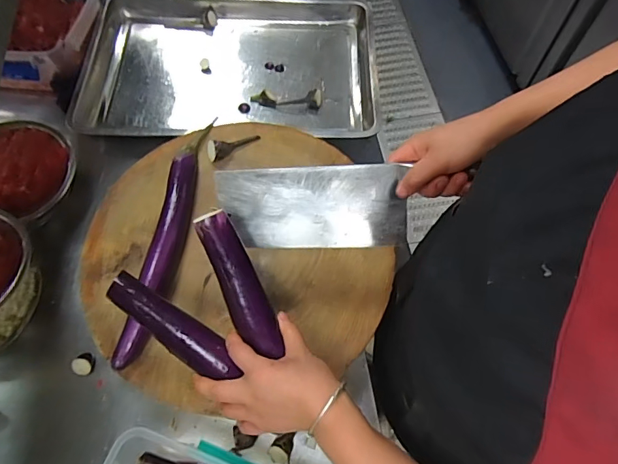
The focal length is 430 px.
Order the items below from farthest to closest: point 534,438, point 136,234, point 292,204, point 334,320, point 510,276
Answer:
point 136,234 > point 334,320 > point 292,204 > point 510,276 > point 534,438

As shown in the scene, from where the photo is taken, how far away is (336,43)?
3.190 ft

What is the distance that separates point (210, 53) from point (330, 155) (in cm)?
43.5

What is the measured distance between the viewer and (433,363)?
0.287 metres

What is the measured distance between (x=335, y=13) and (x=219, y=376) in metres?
0.852

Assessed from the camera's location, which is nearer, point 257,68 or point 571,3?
point 257,68

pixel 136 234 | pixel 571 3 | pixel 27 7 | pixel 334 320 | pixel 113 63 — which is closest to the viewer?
pixel 334 320

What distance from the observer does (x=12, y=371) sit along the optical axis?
26.62 inches

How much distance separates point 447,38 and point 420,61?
17.6 centimetres

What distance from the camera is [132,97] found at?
0.892m

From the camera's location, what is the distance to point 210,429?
0.639 metres

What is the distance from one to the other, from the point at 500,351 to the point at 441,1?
7.720ft

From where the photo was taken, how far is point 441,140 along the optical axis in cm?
46.7

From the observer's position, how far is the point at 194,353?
18.86 inches

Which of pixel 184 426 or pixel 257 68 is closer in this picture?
pixel 184 426

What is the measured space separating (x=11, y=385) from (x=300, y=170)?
1.847 feet

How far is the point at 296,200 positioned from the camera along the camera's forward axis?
20.51 inches

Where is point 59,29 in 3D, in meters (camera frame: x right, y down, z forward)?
(-0.513, -0.415, 0.886)

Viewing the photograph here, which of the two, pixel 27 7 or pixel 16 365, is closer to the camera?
pixel 16 365

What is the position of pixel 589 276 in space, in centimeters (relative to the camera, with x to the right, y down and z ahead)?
(13.9, 2.2, 21.3)

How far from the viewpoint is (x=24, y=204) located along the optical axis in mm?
720

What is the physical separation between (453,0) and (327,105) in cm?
170.1

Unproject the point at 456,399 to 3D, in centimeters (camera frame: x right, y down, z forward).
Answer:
(8.9, 10.0, 25.8)
